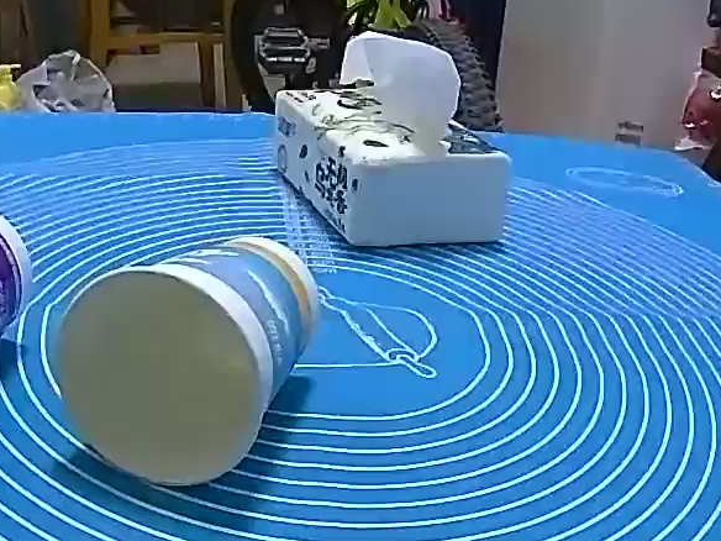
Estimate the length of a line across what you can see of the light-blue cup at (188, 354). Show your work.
Physical span ≈ 6.5 cm
Edge pixels: (164, 261), (220, 476)
Apparent span = sqrt((220 - 164)^2 + (476 - 261)^2) = 222 px
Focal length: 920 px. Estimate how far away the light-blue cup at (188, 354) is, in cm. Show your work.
Depth = focal length * physical span / apparent span = 920 * 6.5 / 222 = 26.9 cm
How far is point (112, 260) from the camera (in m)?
0.427
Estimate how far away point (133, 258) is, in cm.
42.8
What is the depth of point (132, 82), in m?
2.472
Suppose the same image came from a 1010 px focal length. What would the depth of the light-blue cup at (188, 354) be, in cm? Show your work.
Depth = focal length * physical span / apparent span = 1010 * 6.5 / 222 = 29.6 cm
